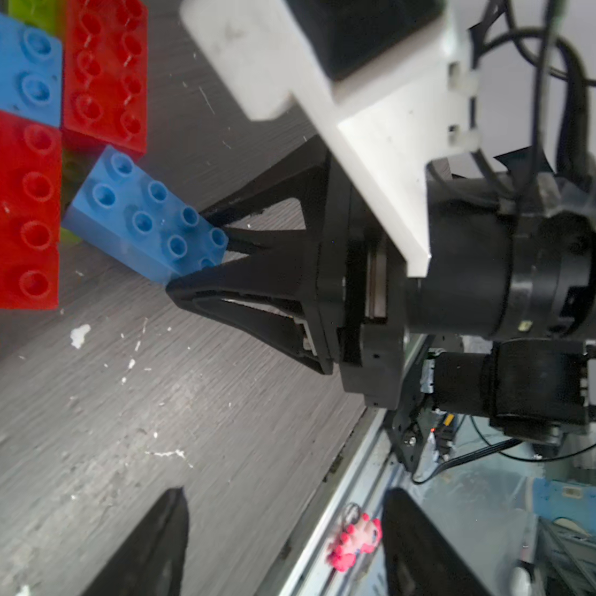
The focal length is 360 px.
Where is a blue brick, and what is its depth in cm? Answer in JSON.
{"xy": [127, 216], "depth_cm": 14.2}
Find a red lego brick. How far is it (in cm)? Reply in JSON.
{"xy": [2, 187], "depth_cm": 11.5}
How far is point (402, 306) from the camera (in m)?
0.106
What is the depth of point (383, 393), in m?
0.133
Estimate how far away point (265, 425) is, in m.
0.248
